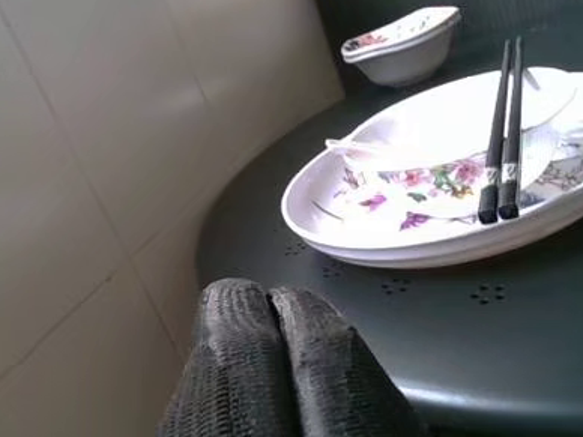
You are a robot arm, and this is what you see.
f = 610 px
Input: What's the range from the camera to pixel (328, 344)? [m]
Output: approx. 0.074 meters
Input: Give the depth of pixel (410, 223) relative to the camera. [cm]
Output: approx. 36.4 centimeters
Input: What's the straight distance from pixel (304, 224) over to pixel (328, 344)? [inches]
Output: approx. 12.8 inches
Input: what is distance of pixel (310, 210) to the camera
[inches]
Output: approx. 16.6 inches
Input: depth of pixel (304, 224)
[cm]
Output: approx. 39.9 centimeters
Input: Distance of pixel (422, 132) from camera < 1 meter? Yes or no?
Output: yes
